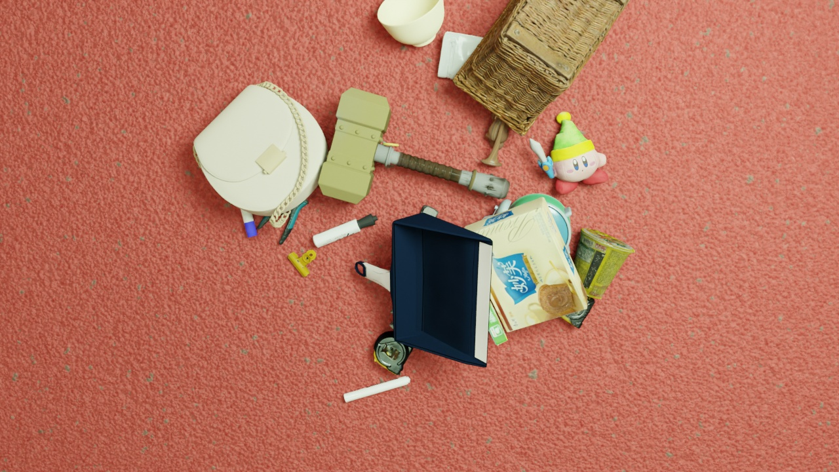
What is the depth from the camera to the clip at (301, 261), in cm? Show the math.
Edge pixels: (287, 257), (316, 257)
Physical size parallel to the image plane ≈ 5.4 cm
Size in pixels = 316 - 287 = 29 px
Focal length ≈ 600 px
Distance from the camera = focal length * physical size / size in pixels = 600 * 5.4 / 29 = 111.7 cm
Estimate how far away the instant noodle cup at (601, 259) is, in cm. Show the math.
Edge pixels: (625, 243), (587, 295)
Physical size parallel to the image plane ≈ 11.9 cm
Size in pixels = sqrt((625 - 587)^2 + (295 - 243)^2) = 64 px
Distance from the camera = focal length * physical size / size in pixels = 600 * 11.9 / 64 = 111.6 cm
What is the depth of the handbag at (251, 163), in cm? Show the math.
Edge pixels: (307, 109), (220, 196)
Physical size parallel to the image plane ≈ 22.0 cm
Size in pixels = sqrt((307 - 220)^2 + (196 - 109)^2) = 123 px
Distance from the camera = focal length * physical size / size in pixels = 600 * 22.0 / 123 = 107.3 cm
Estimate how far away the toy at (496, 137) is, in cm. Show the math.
Edge pixels: (498, 117), (487, 165)
Physical size parallel to the image plane ≈ 8.9 cm
Size in pixels = sqrt((498 - 487)^2 + (165 - 117)^2) = 49 px
Distance from the camera = focal length * physical size / size in pixels = 600 * 8.9 / 49 = 109.0 cm
